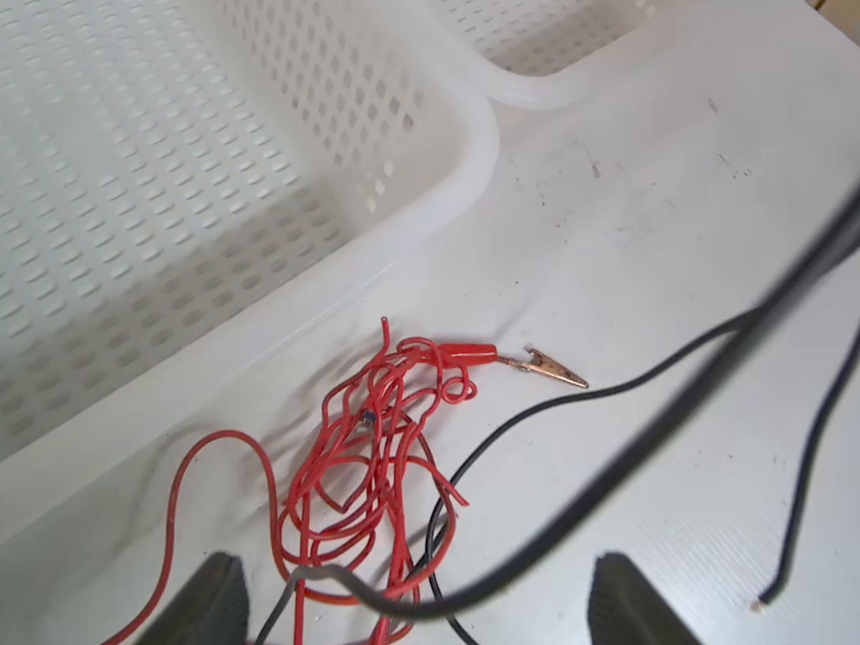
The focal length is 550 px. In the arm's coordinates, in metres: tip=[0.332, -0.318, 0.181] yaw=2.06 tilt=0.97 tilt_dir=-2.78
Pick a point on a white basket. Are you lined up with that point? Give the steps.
White basket: pixel (473, 160)
Where the gripper would land if lowered straight down: (348, 590)
Offset right in the picture ≈ 0.032 m
Offset up in the picture ≈ 0.132 m
Picture right, in the arm's axes = (cos(yaw), sin(yaw)) = (cos(2.06), sin(2.06)) = (-0.470, 0.883)
Picture up, in the arm's axes = (-sin(yaw), cos(yaw)) = (-0.883, -0.470)
Move = offset right × picture right + offset up × picture up = 0.032 × (-0.470, 0.883) + 0.132 × (-0.883, -0.470) = (-0.132, -0.034) m
Goal = tip + move = (0.332, -0.318) + (-0.132, -0.034) = (0.200, -0.352) m
Length of the move = √((-0.132)² + (-0.034)²) = 0.136 m
Lined up (within 0.02 m)? 0.136 ≥ 0.02, so no
